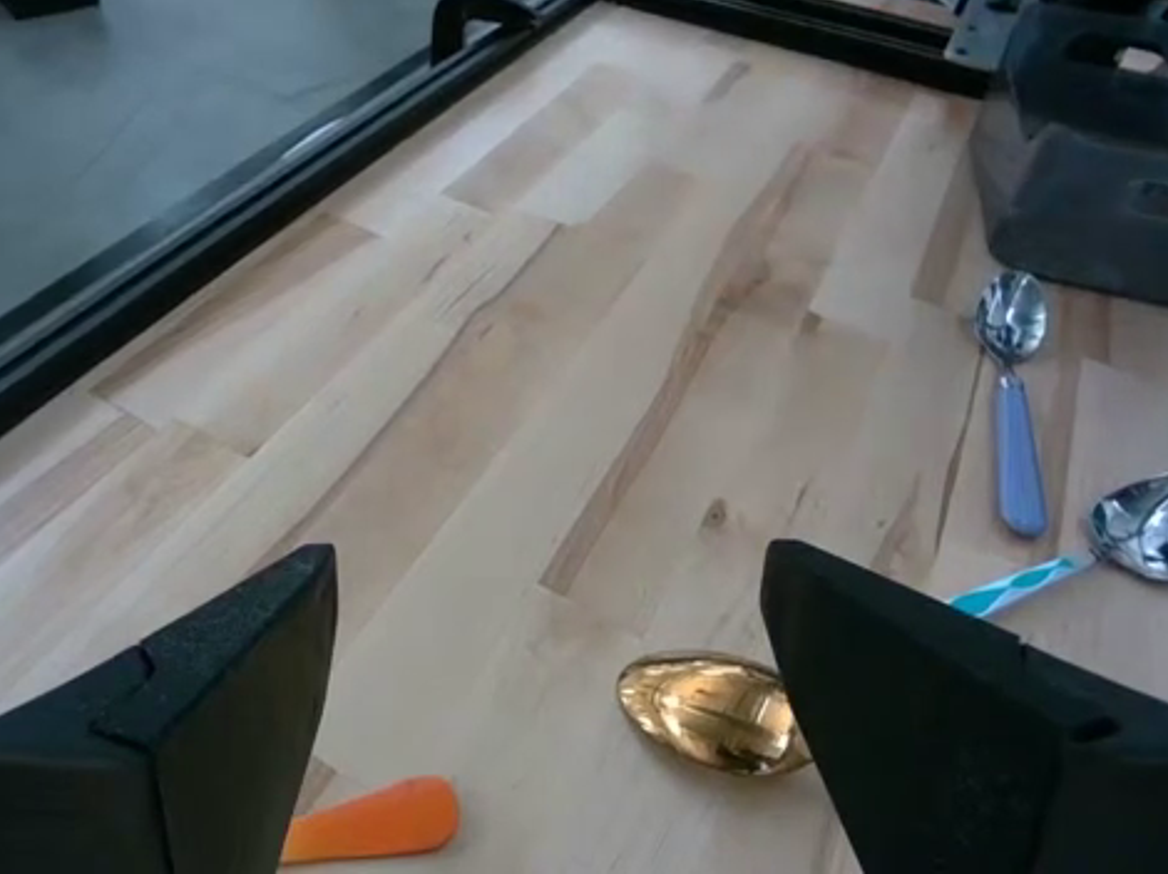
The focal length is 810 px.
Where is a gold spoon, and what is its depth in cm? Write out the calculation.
Position in the image: (702, 698)
Edge pixels: (701, 760), (735, 659)
Apparent span = √((735 - 701)² + (760 - 659)²) = 107 px
True span ≈ 3.8 cm
Depth = focal length × true span / apparent span = 810 × 3.8 / 107 = 28.8 cm
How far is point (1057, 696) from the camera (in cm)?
6.4
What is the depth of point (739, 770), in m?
0.258
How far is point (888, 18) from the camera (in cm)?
65.6
